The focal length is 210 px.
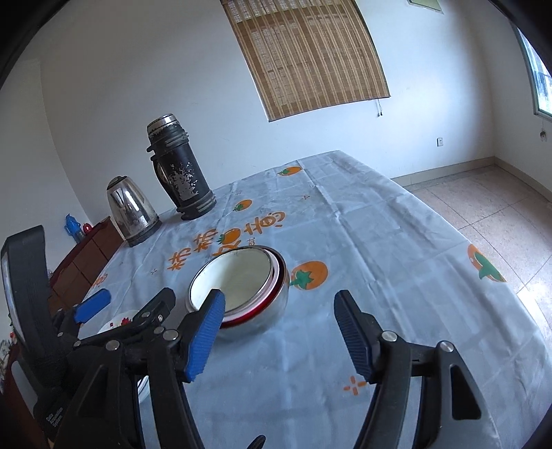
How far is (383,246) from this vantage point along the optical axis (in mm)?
283

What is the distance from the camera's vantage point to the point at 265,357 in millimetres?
205

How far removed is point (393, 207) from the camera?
0.348 meters

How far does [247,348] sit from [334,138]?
1881 millimetres

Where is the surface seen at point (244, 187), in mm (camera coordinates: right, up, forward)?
(-114, 173, 704)

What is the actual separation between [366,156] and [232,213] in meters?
1.728

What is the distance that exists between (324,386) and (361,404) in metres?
0.042

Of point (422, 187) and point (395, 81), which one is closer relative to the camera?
point (395, 81)

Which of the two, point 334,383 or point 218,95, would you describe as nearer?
point 334,383

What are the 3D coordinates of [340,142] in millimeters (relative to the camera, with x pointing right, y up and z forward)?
(564, 860, 1731)

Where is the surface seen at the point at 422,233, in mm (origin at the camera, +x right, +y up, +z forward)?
(221, 6, 272)

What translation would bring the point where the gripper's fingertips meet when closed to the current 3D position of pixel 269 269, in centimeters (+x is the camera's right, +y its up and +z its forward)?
(-1.0, 0.2, 10.1)

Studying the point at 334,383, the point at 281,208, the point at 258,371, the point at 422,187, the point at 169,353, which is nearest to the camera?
the point at 169,353

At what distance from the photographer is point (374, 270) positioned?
0.255 meters

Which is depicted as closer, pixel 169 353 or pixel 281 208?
pixel 169 353

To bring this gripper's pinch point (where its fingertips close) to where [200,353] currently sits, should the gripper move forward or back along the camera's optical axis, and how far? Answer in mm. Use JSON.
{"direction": "back", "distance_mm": 56}

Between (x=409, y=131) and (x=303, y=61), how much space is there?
1.229m

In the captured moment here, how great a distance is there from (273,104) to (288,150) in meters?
0.446

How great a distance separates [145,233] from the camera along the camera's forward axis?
641mm

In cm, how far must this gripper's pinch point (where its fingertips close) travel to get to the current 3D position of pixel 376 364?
7.7

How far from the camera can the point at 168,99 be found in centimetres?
140.4

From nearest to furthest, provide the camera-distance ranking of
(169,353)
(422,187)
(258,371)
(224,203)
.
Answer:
(169,353), (258,371), (224,203), (422,187)

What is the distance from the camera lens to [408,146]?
1.721m

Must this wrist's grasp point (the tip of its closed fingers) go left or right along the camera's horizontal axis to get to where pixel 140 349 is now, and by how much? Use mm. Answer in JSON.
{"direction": "left", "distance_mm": 59}

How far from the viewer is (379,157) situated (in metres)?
1.796

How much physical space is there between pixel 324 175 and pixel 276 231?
26.5 centimetres

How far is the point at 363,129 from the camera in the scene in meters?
1.658
